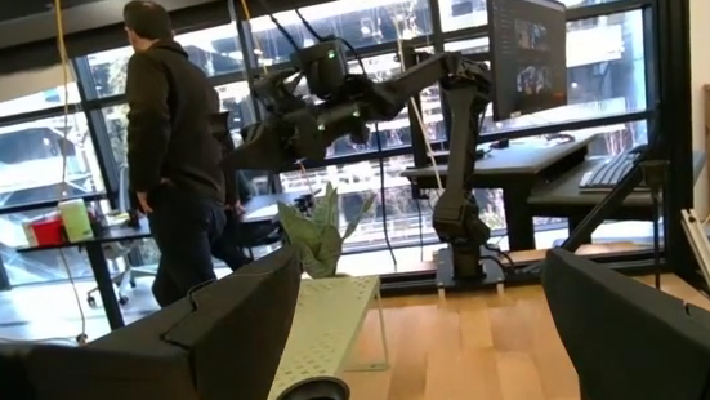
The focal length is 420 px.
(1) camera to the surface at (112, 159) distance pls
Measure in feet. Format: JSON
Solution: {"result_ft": 12.1}
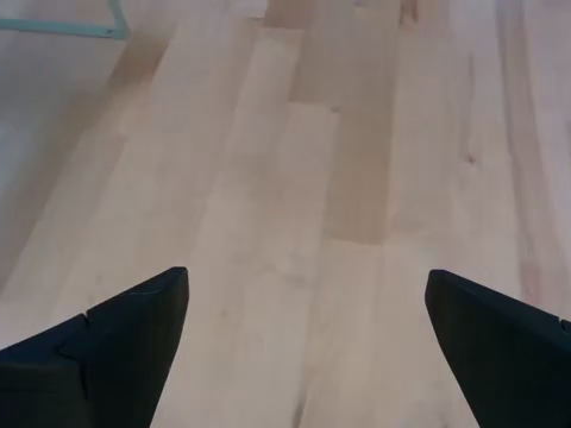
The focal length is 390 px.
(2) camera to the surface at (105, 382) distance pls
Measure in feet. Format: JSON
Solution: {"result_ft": 0.2}
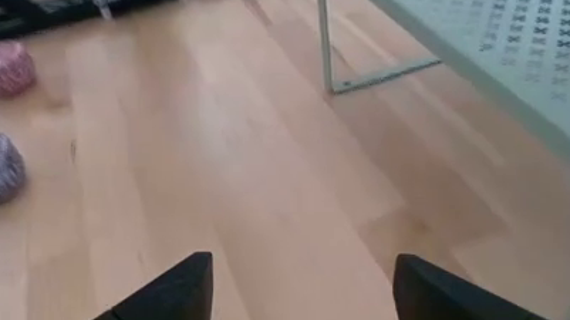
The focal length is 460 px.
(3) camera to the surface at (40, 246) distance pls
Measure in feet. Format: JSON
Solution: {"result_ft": 1.1}
